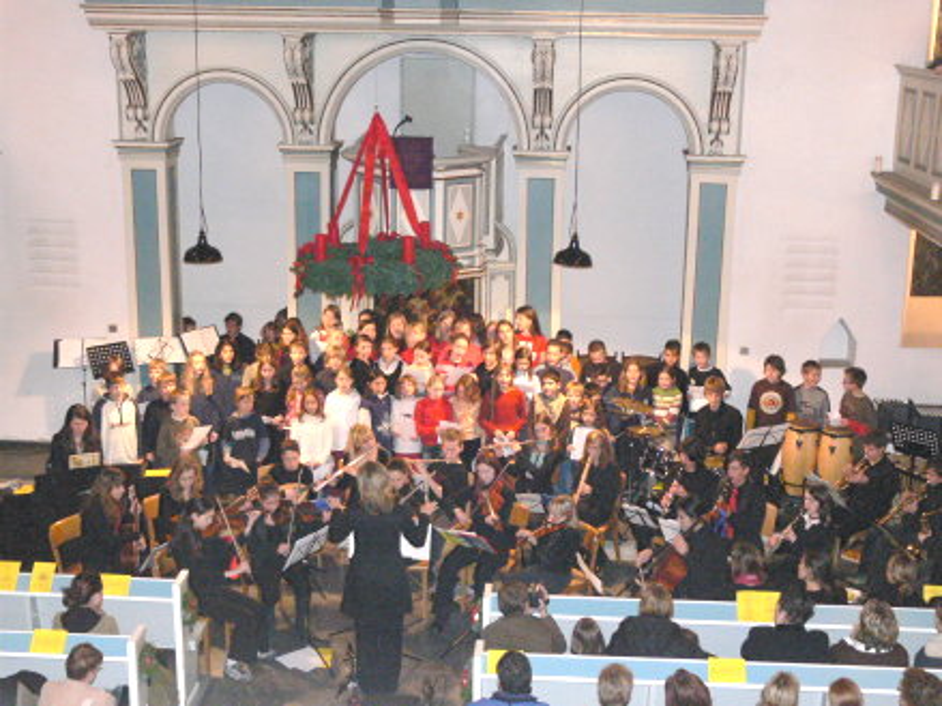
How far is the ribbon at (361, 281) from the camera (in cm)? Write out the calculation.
Edge pixels: (360, 253), (361, 300)
True size ≈ 33.9 cm
Size in pixels = sqrt((361 - 360)^2 + (300 - 253)^2) = 47 px
Focal length ≈ 1390 px
Distance = focal length * true size / size in pixels = 1390 * 33.9 / 47 = 1002.6 cm
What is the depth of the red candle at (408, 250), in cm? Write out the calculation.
Edge pixels: (409, 235), (408, 265)
True size ≈ 23.5 cm
Size in pixels = sqrt((409 - 408)^2 + (265 - 235)^2) = 30 px
Distance = focal length * true size / size in pixels = 1390 * 23.5 / 30 = 1088.8 cm
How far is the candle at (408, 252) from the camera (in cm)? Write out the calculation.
Edge pixels: (409, 235), (408, 265)
True size ≈ 23.5 cm
Size in pixels = sqrt((409 - 408)^2 + (265 - 235)^2) = 30 px
Distance = focal length * true size / size in pixels = 1390 * 23.5 / 30 = 1088.8 cm
